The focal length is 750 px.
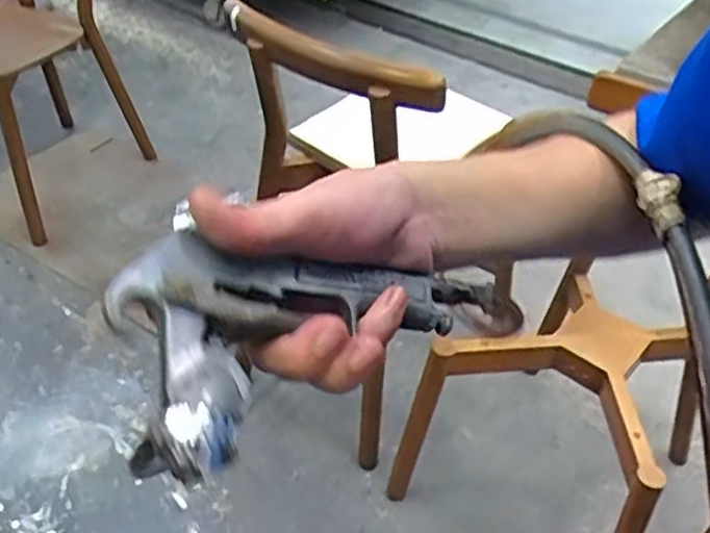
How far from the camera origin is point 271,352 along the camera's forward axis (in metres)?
0.313

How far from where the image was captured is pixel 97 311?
71.38 inches

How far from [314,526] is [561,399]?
722 millimetres

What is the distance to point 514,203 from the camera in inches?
16.49

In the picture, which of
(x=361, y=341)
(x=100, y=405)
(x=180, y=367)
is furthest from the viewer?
(x=100, y=405)

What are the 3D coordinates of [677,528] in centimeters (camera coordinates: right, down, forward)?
(67.2, 54.6, 155.7)

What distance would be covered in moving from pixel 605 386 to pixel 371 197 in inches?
41.43

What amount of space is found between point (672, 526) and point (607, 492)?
148 mm

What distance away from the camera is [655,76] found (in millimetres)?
2275

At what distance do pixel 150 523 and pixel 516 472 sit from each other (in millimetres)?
785

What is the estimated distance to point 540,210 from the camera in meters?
0.423

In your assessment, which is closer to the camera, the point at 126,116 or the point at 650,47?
the point at 650,47

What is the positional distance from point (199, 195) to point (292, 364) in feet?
0.260

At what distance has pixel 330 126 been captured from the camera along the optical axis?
4.841 ft

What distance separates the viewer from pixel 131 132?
9.097ft

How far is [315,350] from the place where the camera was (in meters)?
0.308

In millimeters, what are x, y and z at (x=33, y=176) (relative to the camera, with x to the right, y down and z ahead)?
(-905, -254, 2105)

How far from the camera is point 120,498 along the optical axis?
1540 mm

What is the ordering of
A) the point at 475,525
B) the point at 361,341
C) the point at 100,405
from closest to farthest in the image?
the point at 361,341
the point at 475,525
the point at 100,405

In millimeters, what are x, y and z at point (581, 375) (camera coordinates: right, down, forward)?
(393, 189, 1297)

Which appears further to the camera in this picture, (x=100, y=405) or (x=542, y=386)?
(x=542, y=386)

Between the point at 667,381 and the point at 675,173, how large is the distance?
1.451 meters

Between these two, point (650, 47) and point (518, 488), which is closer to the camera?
point (518, 488)
